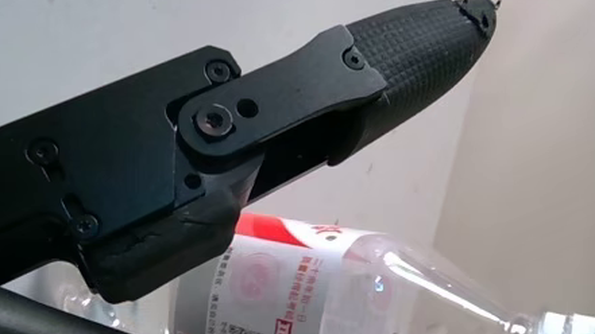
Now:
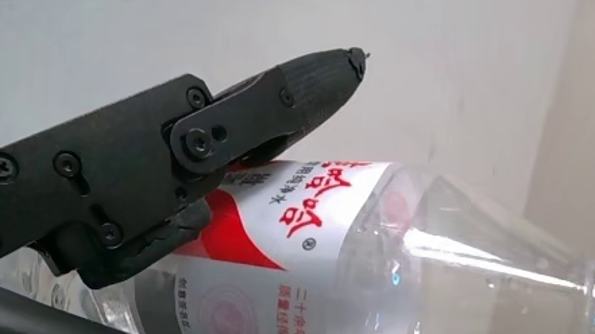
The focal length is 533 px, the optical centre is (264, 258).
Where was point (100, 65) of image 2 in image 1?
[131, 62]
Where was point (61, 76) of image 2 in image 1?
[101, 68]
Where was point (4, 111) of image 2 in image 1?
[55, 94]
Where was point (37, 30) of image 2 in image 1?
[85, 26]
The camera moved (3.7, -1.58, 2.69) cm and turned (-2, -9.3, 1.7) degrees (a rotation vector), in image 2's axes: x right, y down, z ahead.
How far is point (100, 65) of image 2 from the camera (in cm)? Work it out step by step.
Same point in image 1: (131, 62)
Lens distortion: small
Without the rotation = (131, 62) rotated by (2, 9.3, -1.7) degrees = (213, 49)
Shift in x = 213 - 100 = 113 px
Pixels from centre = 213 - 264 = -51 px
Depth = (focal length * move right - pixels from centre * move ahead) / shift = (533 * 3.7 - (-51) * 2.69) / 113 = (1972.1 - (-137.19)) / 113 = 2109.29 / 113 = 18.7 cm
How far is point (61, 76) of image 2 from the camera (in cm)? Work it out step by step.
Same point in image 1: (101, 68)
Lens distortion: small
Without the rotation = (101, 68) rotated by (2, 9.3, -1.7) degrees = (185, 58)
Shift in x = 185 - 61 = 124 px
Pixels from centre = 185 - 264 = -79 px
Depth = (focal length * move right - pixels from centre * move ahead) / shift = (533 * 3.7 - (-79) * 2.69) / 124 = (1972.1 - (-212.51)) / 124 = 2184.61 / 124 = 17.6 cm
